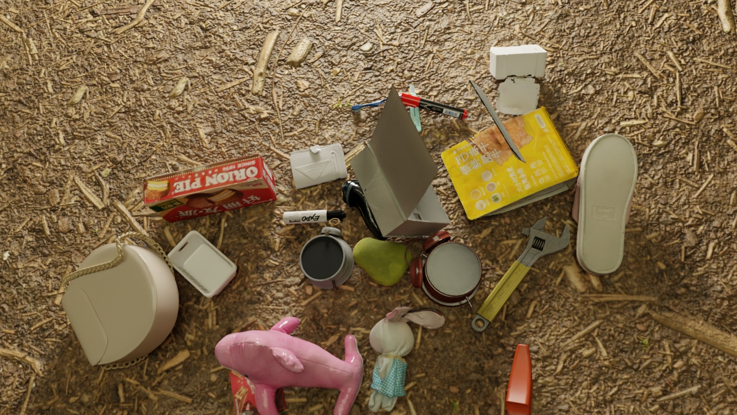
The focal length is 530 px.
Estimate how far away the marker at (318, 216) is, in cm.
107.0
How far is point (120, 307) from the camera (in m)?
0.931
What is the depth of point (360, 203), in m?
1.029
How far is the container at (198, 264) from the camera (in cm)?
103.9
